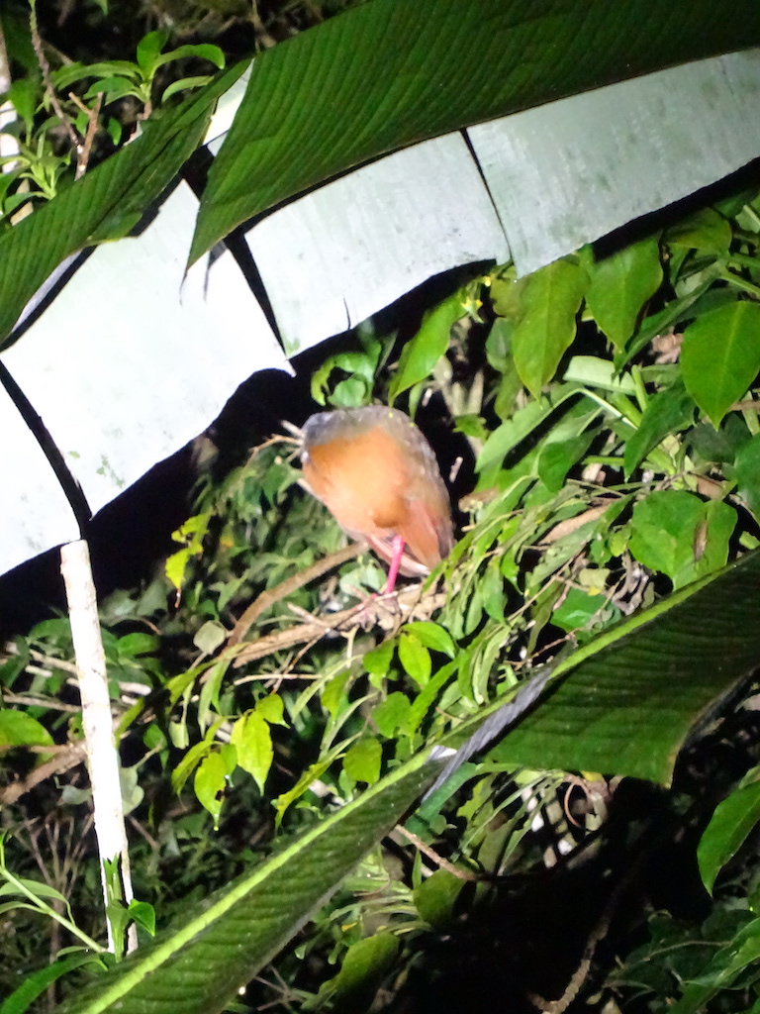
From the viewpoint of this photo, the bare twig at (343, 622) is 132.6 cm away.
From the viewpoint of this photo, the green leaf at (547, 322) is 94.7 cm away.
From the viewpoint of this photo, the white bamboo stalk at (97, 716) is 104.2 cm away.
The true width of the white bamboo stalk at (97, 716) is 2.6 cm.
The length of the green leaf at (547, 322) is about 11.5 cm.
